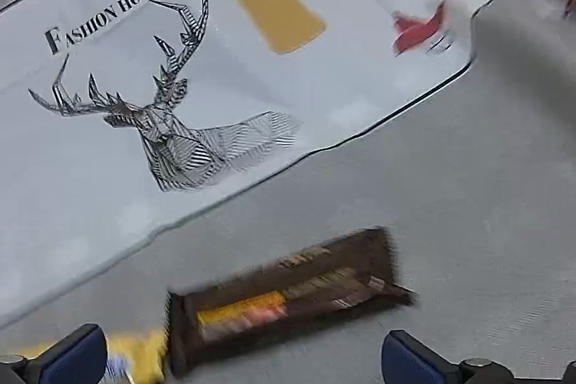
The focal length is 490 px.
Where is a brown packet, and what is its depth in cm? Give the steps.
Position in the image: (287, 296)
Endpoints: (166, 337), (395, 262)
Size in the image = sqrt((395 - 166)**2 + (337 - 262)**2) = 241 px
Physical size ~ 11.5 cm
Distance from the camera = focal length * physical size / size in the image = 490 * 11.5 / 241 = 23.4 cm
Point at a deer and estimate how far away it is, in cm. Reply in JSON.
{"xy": [169, 133], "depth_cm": 39.6}
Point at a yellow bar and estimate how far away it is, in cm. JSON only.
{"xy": [130, 361], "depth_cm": 22.2}
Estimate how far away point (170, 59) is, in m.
0.416
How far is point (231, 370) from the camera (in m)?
0.215
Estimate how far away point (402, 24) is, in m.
0.409
